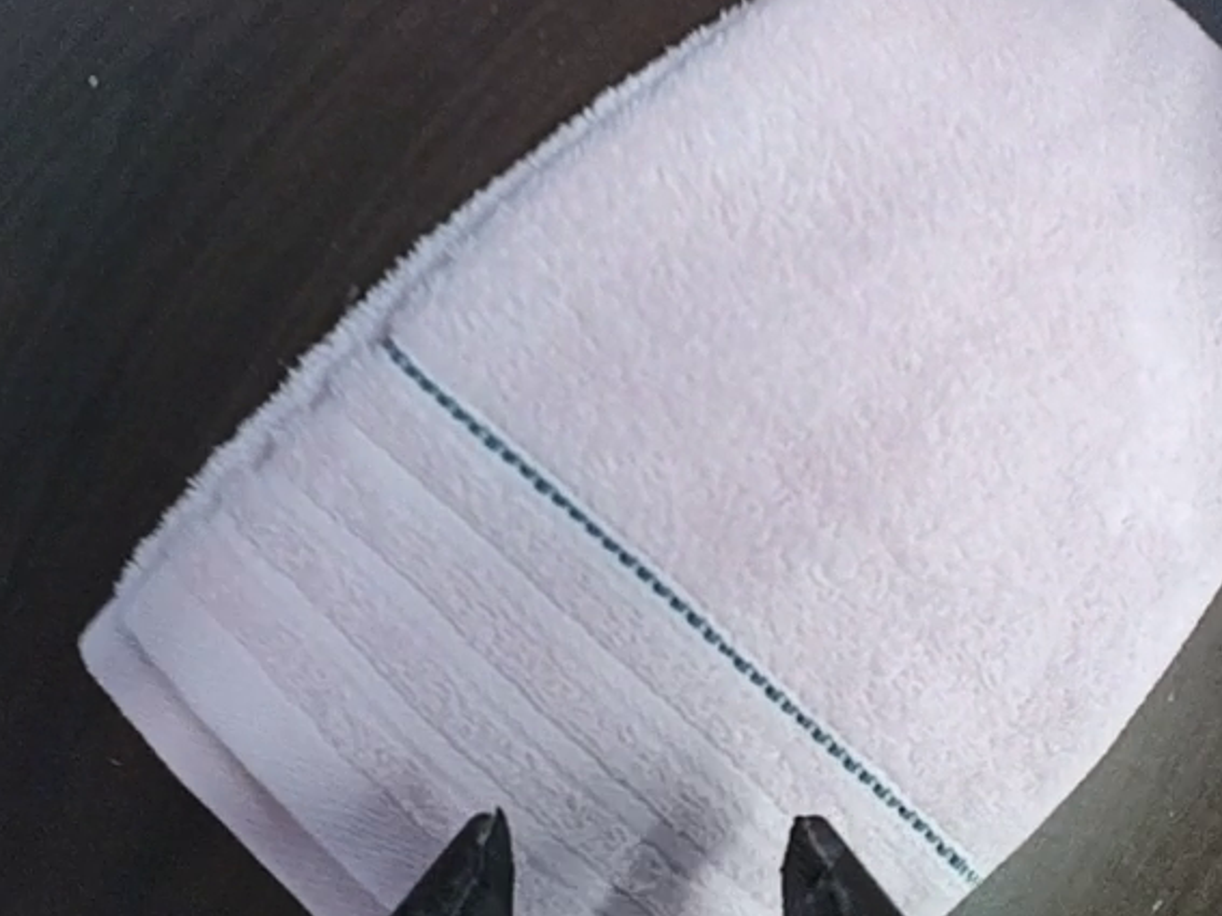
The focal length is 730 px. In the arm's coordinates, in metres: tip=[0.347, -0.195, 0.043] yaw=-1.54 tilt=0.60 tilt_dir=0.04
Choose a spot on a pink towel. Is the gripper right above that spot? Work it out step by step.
Pink towel: at (804, 453)
Where the gripper would land: (648, 804)
Offset right in the picture ≈ 0.028 m
Offset up in the picture ≈ 0.063 m
Picture right, in the arm's axes = (cos(yaw), sin(yaw)) = (cos(-1.54), sin(-1.54)) = (0.031, -1.000)
Picture up, in the arm's axes = (-sin(yaw), cos(yaw)) = (1.000, 0.031)
Move = offset right × picture right + offset up × picture up = 0.028 × (0.031, -1.000) + 0.063 × (1.000, 0.031) = (0.064, -0.026) m
Target = tip + move = (0.347, -0.195) + (0.064, -0.026) = (0.411, -0.221) m
Length of the move = √(0.064² + (-0.026)²) = 0.069 m
Lined up (within 0.02 m)? 0.069 ≥ 0.02, so no
